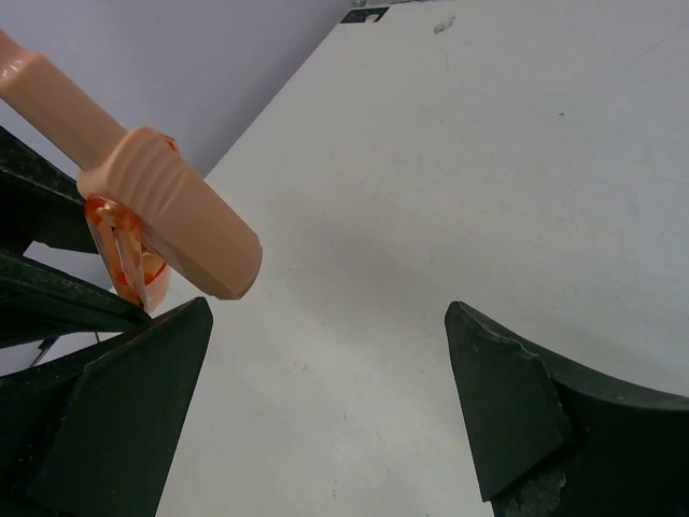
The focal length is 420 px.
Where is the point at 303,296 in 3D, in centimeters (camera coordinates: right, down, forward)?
(-4.4, 3.3, 44.2)

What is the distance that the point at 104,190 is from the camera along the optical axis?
3.42 inches

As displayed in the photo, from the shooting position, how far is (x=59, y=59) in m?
0.59

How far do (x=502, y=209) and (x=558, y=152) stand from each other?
6.9cm

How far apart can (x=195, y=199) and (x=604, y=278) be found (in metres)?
0.29

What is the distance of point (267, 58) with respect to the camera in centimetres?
74.8

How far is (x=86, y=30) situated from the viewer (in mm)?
594

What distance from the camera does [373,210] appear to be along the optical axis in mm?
452

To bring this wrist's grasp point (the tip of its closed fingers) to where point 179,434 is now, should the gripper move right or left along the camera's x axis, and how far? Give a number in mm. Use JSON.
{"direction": "left", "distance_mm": 44}

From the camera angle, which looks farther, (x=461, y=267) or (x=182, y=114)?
(x=182, y=114)

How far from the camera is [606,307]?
28.0cm

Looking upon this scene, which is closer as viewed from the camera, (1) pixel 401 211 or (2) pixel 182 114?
(1) pixel 401 211

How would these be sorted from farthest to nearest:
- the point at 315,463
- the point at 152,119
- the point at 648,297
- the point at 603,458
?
the point at 152,119 > the point at 315,463 > the point at 648,297 > the point at 603,458

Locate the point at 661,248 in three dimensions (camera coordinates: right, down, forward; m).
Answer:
(0.213, -0.011, 0.280)

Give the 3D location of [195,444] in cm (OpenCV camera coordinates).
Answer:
(-14.9, 17.8, 41.6)

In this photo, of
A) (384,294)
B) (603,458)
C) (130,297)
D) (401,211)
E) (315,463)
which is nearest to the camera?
(603,458)

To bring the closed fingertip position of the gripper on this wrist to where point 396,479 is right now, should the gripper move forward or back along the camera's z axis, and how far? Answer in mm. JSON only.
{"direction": "forward", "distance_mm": 147}

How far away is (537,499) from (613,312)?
23.9 centimetres

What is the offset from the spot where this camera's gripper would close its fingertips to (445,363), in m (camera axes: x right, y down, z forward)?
(0.083, 0.059, 0.172)

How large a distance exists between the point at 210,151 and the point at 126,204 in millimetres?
721

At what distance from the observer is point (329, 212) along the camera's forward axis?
489 millimetres

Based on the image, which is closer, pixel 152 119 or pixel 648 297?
pixel 648 297

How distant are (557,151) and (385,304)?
0.20 m

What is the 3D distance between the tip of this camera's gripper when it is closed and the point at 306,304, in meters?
0.29

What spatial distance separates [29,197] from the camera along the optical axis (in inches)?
5.67

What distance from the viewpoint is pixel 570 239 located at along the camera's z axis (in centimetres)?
31.8

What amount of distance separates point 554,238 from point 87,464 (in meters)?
0.33
